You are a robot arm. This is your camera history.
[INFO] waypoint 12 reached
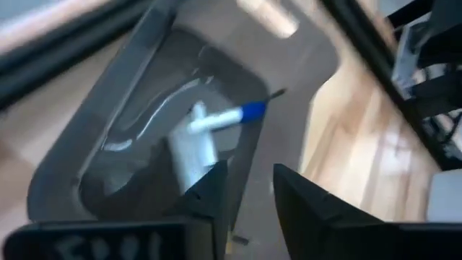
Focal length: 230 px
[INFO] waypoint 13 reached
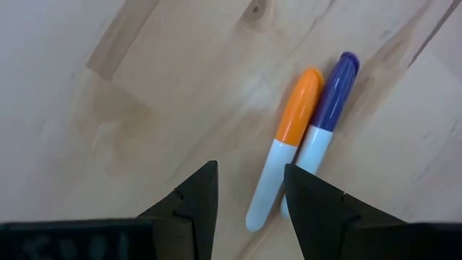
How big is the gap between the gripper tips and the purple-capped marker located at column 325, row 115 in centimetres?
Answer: ~4.3 centimetres
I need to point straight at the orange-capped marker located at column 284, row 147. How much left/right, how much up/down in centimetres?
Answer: Right: 1.5 centimetres, then up: 1.0 centimetres
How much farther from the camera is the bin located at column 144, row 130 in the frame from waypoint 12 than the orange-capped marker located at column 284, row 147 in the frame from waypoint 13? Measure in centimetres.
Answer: 6.7 centimetres
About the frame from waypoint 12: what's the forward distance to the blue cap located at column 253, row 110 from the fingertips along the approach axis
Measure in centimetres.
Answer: ~12.9 centimetres
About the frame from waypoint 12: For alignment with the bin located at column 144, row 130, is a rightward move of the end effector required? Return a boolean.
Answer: False
